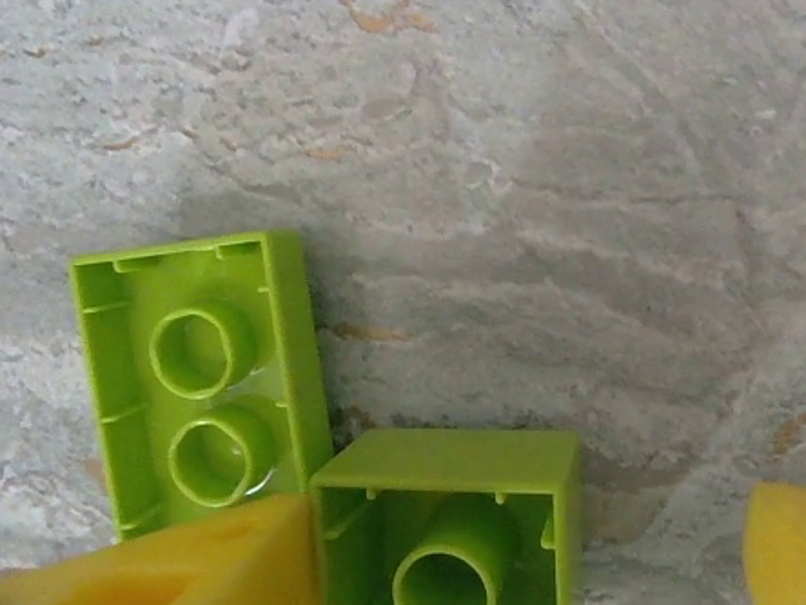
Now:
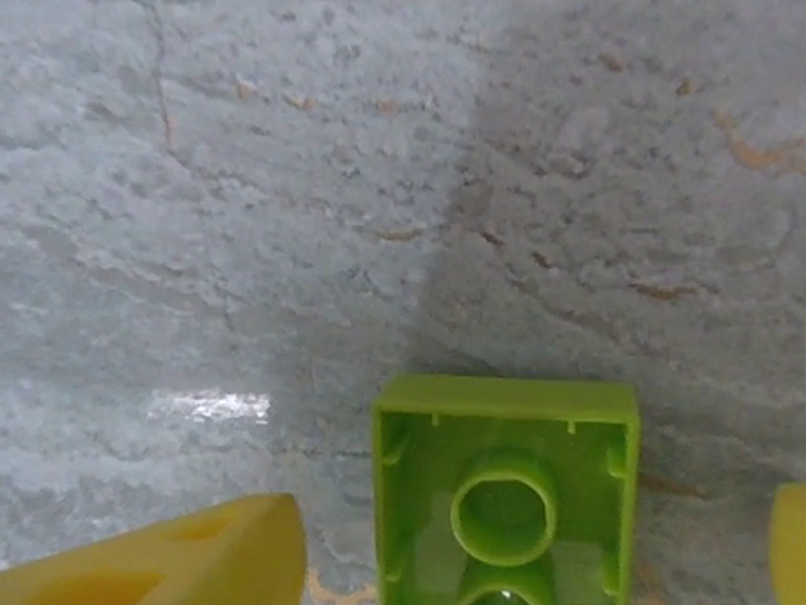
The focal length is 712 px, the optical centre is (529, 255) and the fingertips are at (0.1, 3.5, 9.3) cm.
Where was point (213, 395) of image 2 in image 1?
[3, 311]
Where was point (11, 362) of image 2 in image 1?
out of view
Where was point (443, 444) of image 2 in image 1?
[145, 297]
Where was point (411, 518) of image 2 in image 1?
[138, 377]
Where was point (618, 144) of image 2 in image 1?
[268, 35]
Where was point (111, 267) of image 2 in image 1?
out of view
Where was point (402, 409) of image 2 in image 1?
[91, 262]
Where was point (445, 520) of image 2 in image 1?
[148, 362]
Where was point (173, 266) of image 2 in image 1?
out of view
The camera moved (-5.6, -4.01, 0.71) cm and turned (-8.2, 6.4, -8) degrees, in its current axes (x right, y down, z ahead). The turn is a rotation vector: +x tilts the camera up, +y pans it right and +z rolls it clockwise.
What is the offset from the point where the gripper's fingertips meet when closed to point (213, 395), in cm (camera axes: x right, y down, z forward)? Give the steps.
Match in image 1: (3, 311)
Lens distortion: small
Corrected for the turn = (3, 311) rotated by (8.2, -6.4, 8) degrees = (-131, 122)
Parallax in x = -131 - 213 = -344 px
Pixels from centre = -131 - 529 = -660 px
Depth = (focal length × move right - pixels from centre × move ahead) / parallax = (712 × (-5.6) - (-660) × 0.71) / (-344) = (-3987.2 - (-468.6)) / (-344) = -3518.6 / (-344) = 10.2 cm
Right of the camera = (x - centre x) × depth / focal length = (213 - 529) × 10.2 / 712 = -4.5 cm
Down from the camera = (y - centre y) × depth / focal length = (395 - 255) × 10.2 / 712 = 2.0 cm
From the fingertips = (right, down, depth) - fingertips = (-4.5, 2.0, 10.2) - (0.1, 3.5, 9.3) = (-4.6, -1.5, 0.9) cm
Would closing now pinch that exact spot? maybe
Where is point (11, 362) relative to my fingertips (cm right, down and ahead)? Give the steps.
Match in image 1: out of view, so can't triangulate
Estimated depth ≈ 10.2 cm
Right of the camera = (x - centre x) × depth / focal length = (11 - 529) × 10.2 / 712 = -7.4 cm
Down from the camera = (y - centre y) × depth / focal length = (362 - 255) × 10.2 / 712 = 1.5 cm
From the fingertips = (right, down, depth) - fingertips = (-7.4, 1.5, 10.2) - (0.1, 3.5, 9.3) = (-7.5, -2.0, 0.9) cm
Would closing now pinch that exact spot? no
